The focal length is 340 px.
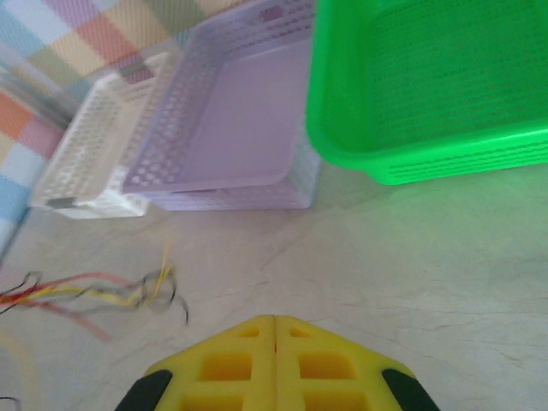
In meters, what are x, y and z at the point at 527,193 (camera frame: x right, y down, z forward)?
(0.221, -0.011, 0.287)

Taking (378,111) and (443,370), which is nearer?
(443,370)

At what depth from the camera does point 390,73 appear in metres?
0.419

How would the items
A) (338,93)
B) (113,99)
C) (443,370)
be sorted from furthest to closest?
(113,99)
(338,93)
(443,370)

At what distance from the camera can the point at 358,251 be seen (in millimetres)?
335

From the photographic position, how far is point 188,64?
1.800ft

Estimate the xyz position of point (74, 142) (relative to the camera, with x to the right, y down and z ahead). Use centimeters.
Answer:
(-36.6, -12.0, 62.4)

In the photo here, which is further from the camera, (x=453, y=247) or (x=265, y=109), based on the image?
(x=265, y=109)

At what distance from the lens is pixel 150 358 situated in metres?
0.393

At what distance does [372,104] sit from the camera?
409 millimetres

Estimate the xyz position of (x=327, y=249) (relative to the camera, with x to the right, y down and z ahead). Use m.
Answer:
(0.060, 0.045, 0.352)

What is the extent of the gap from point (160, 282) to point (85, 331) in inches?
5.46

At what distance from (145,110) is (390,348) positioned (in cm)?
46.4

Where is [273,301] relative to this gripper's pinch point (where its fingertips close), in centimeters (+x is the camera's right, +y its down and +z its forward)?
(0.2, 6.5, 26.0)

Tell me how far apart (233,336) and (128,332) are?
1.350ft

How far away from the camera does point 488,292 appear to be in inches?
10.50

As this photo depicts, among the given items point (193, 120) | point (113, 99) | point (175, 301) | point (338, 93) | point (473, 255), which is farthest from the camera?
point (113, 99)

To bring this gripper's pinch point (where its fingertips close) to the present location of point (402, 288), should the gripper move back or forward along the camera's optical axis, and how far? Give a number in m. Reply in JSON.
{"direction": "forward", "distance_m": 0.206}

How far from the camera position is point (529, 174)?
294 millimetres

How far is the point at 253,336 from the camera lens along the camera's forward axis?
0.263 ft

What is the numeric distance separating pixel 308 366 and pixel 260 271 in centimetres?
30.8

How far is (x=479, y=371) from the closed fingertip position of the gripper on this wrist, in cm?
23.4

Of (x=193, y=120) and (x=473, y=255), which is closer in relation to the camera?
(x=473, y=255)

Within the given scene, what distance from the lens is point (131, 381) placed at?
1.277ft

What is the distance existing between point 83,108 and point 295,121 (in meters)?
0.444

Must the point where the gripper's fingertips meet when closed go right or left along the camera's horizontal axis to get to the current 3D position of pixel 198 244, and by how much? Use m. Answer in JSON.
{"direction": "left", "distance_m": 0.096}

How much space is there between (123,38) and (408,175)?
23.56 inches
